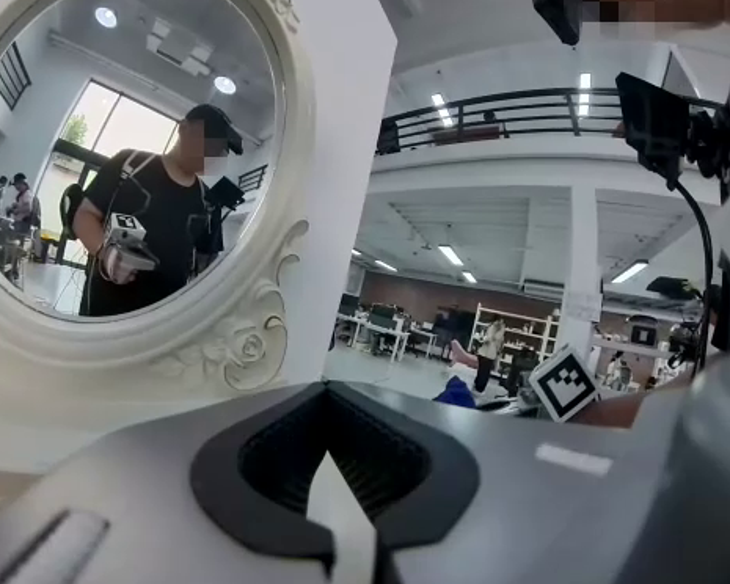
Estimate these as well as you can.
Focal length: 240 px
Q1. I'd like to know which is nearer the camera: the spot at (396, 88) or the spot at (489, 76).
A1. the spot at (489, 76)

Q2. Give me the direct distance from the spot at (489, 76) to the spot at (404, 74). Give it in metres.
A2. 1.50 m

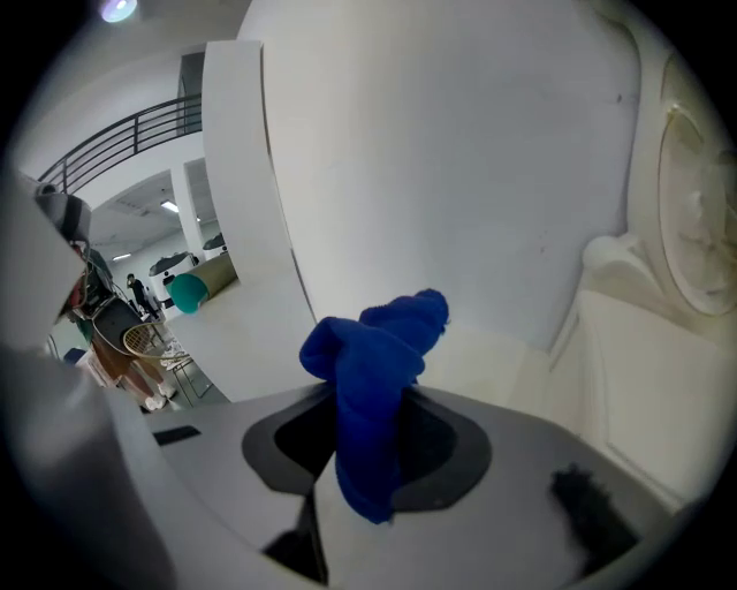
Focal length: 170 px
Q3. I'd like to know which is nearer the camera: the spot at (342, 152) or the spot at (443, 287).
A3. the spot at (443, 287)

Q4. Give me the direct distance from the spot at (369, 168) to the spot at (518, 193). Give it in metres.
A4. 0.21 m

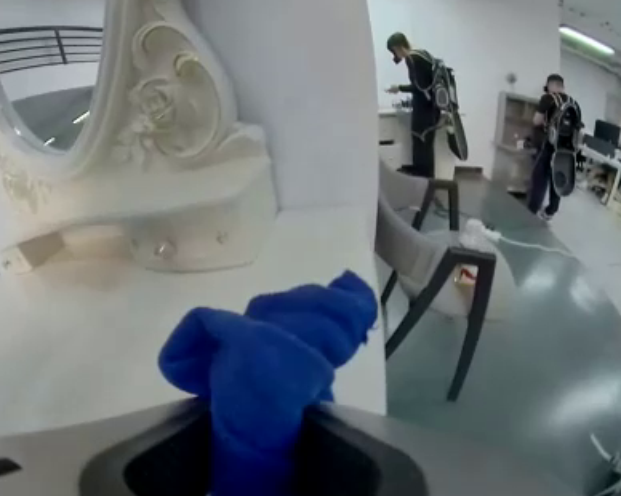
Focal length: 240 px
Q5. I'd like to know which is nearer the camera: the spot at (383, 248) or the spot at (450, 268).
A5. the spot at (450, 268)

Q6. Give me the direct distance from the spot at (463, 239) to the spot at (429, 258). Give it in metres.
A6. 0.19 m

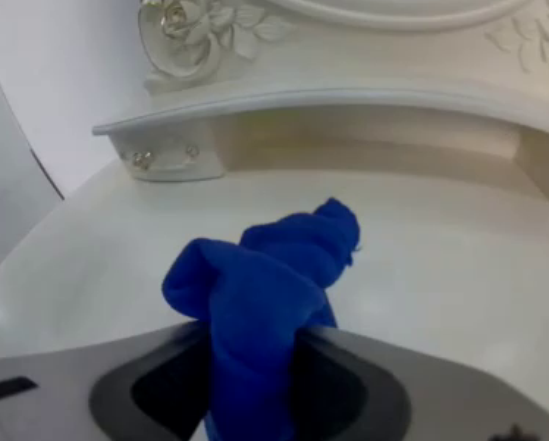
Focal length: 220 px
Q7. I'd like to know which is nearer the camera: the spot at (217, 22) or the spot at (209, 340).
A7. the spot at (209, 340)

Q8. Give me the direct distance from the spot at (217, 22) to the spot at (176, 47). Give it in metres.
A8. 0.07 m

